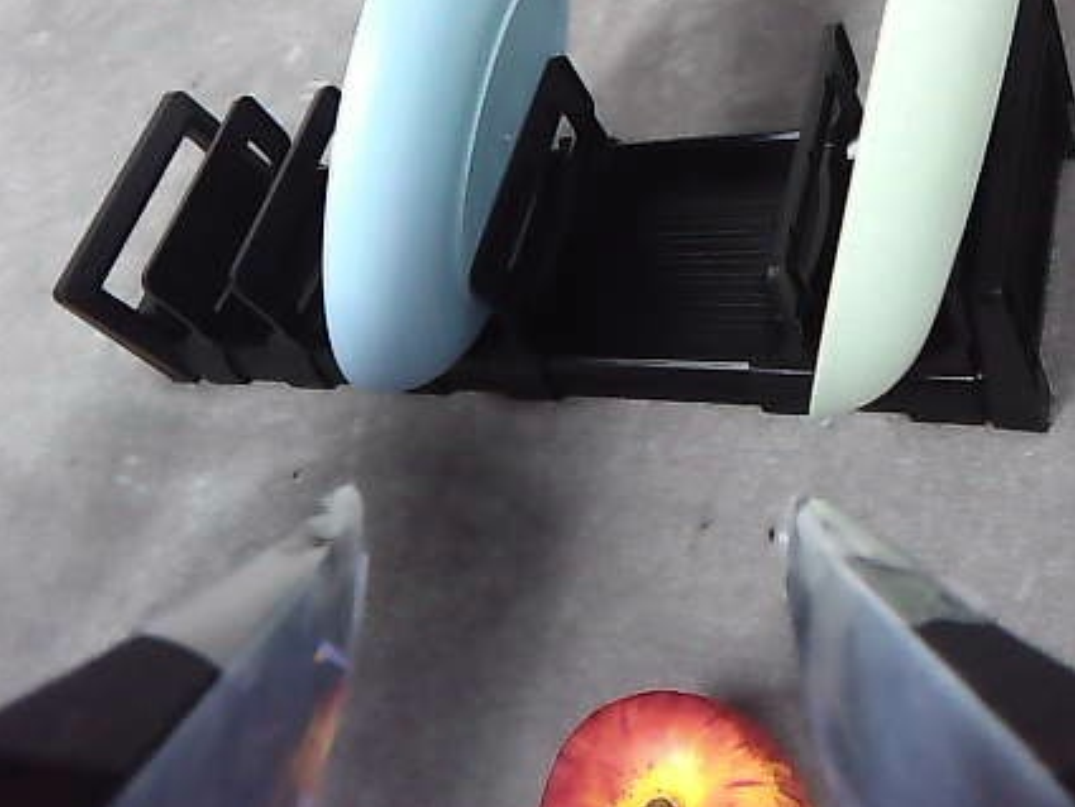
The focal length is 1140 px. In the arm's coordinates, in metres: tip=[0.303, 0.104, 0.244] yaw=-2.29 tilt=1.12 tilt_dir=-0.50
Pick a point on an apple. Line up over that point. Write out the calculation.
Apple: at (681, 803)
Going straight down, the gripper lands: below the picture
Offset right in the picture ≈ -0.047 m
Offset up in the picture ≈ 0.024 m
Picture right, in the arm's axes = (cos(yaw), sin(yaw)) = (cos(-2.29), sin(-2.29)) = (-0.659, -0.752)
Picture up, in the arm's axes = (-sin(yaw), cos(yaw)) = (0.752, -0.659)
Move = offset right · picture right + offset up · picture up = -0.047 · (-0.659, -0.752) + 0.024 · (0.752, -0.659) = (0.049, 0.020) m
Goal = tip + move = (0.303, 0.104) + (0.049, 0.020) = (0.352, 0.124) m
Length of the move = √(0.049² + 0.020²) = 0.053 m
Lined up to begin with (within 0.02 m)? 0.053 ≥ 0.02, so no
